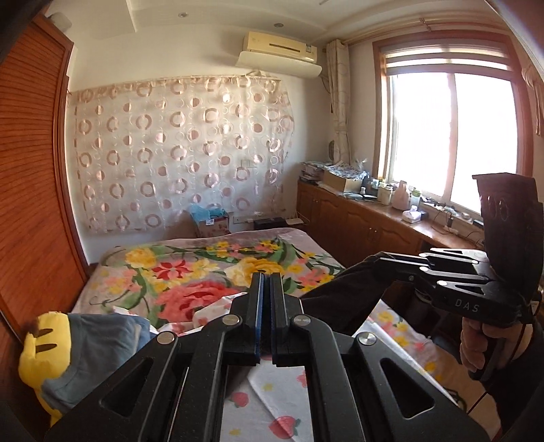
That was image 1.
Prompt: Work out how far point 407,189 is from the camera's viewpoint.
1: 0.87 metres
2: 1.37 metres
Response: 2

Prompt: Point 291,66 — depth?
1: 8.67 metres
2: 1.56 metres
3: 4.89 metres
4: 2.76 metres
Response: 2

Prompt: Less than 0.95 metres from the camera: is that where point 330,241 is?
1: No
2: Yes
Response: 1

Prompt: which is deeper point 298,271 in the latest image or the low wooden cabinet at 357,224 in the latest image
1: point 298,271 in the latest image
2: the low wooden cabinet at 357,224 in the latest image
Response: 2

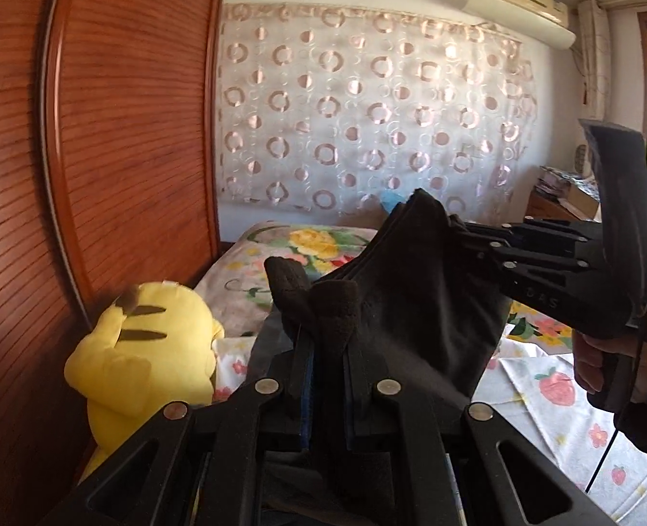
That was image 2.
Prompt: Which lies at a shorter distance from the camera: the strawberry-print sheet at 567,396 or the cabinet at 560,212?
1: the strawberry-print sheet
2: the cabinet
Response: 1

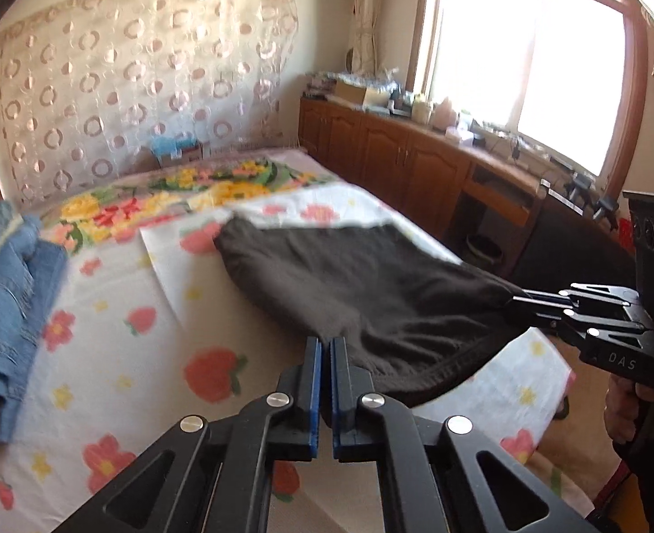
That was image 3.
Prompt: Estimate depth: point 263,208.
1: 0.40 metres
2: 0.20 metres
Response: 1

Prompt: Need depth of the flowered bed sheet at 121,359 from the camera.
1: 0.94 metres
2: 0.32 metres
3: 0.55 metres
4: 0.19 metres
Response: 4

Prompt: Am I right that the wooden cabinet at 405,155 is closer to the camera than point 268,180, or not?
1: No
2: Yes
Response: 1

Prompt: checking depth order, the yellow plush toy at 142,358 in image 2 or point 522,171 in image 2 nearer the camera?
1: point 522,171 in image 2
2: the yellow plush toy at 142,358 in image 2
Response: 2

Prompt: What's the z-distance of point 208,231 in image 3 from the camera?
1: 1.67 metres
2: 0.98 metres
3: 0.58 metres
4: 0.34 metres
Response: 4

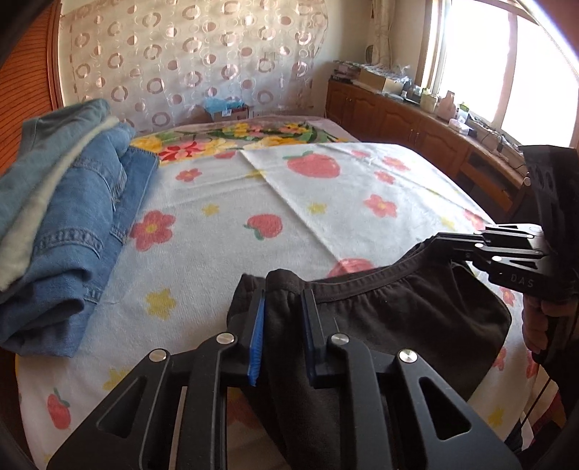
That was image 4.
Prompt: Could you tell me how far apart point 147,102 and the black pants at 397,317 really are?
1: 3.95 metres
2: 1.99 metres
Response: 2

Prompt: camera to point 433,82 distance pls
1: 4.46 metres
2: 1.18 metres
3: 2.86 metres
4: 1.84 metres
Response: 2

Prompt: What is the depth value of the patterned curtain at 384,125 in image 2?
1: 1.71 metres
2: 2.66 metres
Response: 1

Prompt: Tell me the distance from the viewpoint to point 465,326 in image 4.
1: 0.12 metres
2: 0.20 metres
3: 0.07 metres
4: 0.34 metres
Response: 1

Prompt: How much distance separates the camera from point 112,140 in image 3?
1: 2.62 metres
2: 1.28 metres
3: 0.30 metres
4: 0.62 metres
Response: 2

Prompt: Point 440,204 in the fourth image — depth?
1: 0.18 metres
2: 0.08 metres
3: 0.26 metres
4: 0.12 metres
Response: 3

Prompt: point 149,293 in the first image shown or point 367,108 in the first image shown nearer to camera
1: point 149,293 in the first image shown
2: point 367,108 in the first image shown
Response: 1

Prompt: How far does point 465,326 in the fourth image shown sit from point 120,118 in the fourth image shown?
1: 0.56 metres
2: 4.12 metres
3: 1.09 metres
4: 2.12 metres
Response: 4

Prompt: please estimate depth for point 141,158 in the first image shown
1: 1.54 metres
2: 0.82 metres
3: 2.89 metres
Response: 1

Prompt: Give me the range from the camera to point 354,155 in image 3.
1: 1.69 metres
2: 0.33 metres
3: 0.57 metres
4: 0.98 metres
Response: 1

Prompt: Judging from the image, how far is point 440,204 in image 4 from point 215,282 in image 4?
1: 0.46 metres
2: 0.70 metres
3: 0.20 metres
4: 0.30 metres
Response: 4

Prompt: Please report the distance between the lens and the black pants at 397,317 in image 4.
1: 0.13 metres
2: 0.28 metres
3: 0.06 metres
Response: 1

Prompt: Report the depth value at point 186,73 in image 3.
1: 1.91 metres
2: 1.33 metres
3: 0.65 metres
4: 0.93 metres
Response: 2

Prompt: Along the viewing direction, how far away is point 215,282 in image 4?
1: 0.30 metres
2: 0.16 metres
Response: 2

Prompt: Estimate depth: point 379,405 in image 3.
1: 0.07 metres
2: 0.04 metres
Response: 1

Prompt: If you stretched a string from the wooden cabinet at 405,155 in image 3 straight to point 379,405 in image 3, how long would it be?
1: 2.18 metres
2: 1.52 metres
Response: 2

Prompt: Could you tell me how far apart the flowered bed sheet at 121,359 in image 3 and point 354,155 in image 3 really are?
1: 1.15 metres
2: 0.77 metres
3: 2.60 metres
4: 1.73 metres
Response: 4

